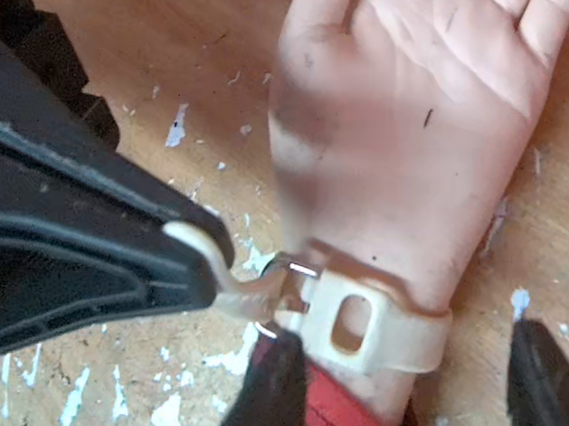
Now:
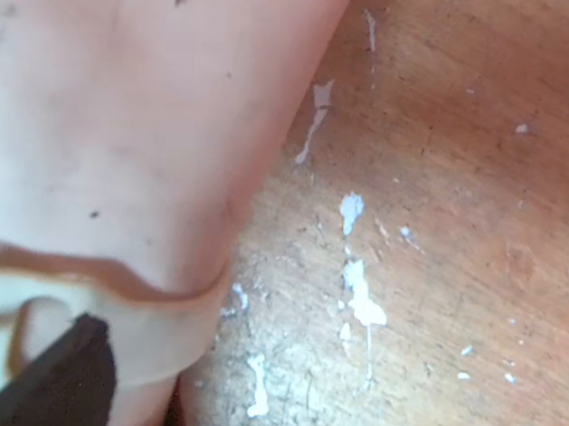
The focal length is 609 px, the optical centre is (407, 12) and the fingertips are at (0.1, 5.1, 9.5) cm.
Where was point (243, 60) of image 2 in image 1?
[466, 164]
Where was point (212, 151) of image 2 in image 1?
[444, 225]
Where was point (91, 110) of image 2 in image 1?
[374, 189]
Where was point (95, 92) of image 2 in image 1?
[376, 178]
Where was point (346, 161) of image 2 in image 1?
[517, 260]
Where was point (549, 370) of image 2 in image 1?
out of view
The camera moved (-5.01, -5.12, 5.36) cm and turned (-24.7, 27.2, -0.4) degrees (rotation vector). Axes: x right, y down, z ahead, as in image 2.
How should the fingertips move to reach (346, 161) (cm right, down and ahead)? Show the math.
Match in image 1: (517, 260)
Lens distortion: small
Without the rotation = (517, 260) rotated by (24.7, -27.2, 0.4) degrees = (219, -17)
Shift in y = -17 - 161 = -178 px
Pixels from centre = -17 - 12 = -29 px
Depth = (focal length · move down - pixels from centre · move ahead) / shift = (609 · (-5.12) - (-29) · 5.36) / (-178) = (-3118.08 - (-155.44)) / (-178) = -2962.64 / (-178) = 16.6 cm
Right of the camera ≈ -1.7 cm
Down from the camera ≈ 3.8 cm
Offset = (right, down, depth) - fingertips = (-1.7, 3.8, 16.6) - (0.1, 5.1, 9.5) = (-1.8, -1.3, 7.1) cm
Between the fingers? no
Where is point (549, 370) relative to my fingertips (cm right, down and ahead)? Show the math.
Match in image 1: out of view, so can't triangulate
Depth by eye ≈ 16.4 cm
Right of the camera ≈ 3.8 cm
Down from the camera ≈ 9.0 cm
Offset = (right, down, depth) - fingertips = (3.8, 9.0, 16.4) - (0.1, 5.1, 9.5) = (3.7, 3.9, 6.9) cm
Between the fingers? no
